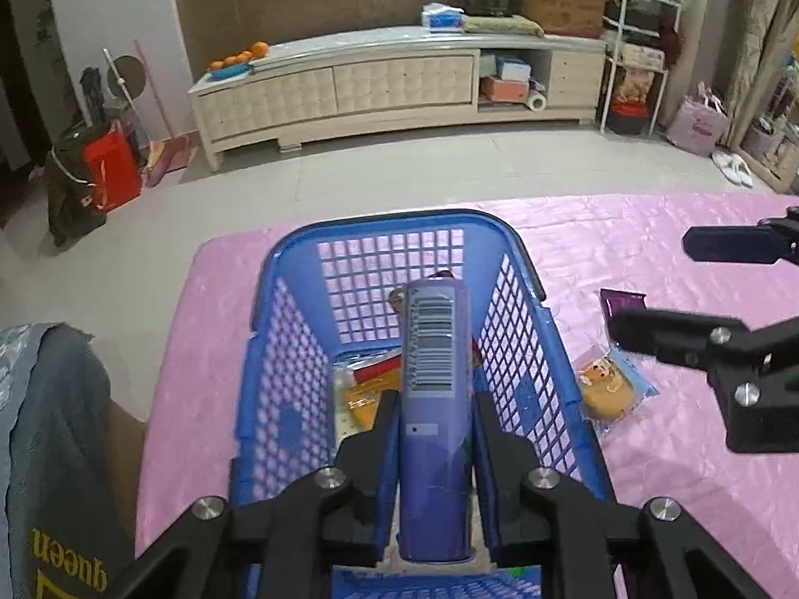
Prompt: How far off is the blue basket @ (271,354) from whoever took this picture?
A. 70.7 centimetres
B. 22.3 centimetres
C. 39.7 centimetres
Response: B

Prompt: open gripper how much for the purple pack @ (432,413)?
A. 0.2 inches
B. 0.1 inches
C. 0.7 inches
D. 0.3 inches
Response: C

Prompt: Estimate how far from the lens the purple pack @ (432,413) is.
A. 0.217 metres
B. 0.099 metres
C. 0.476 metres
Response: B

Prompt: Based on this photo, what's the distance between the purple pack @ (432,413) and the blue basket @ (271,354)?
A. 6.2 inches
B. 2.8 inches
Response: A

